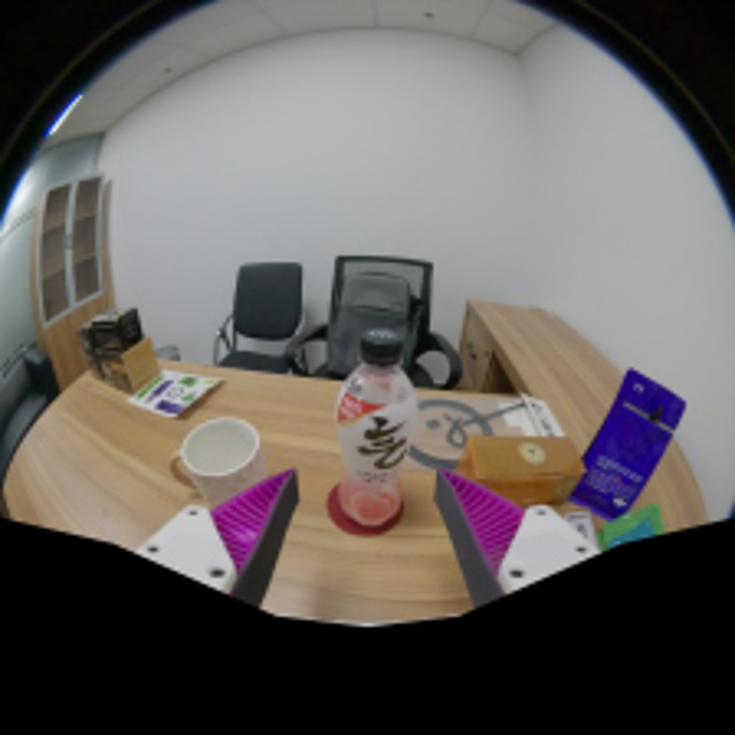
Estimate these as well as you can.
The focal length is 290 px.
Estimate how far pixel x=424, y=562 lies from pixel x=254, y=362 in the physical scene. (Unit: mm) Answer: Close to 1271 mm.
Estimate how far pixel x=474, y=287 lies from pixel x=260, y=490 in the physical scene. (Unit: mm) Answer: Close to 1588 mm.
Estimate how far pixel x=349, y=224 lies from pixel x=526, y=188 in the physical scene. (Unit: mm) Answer: Close to 1037 mm.
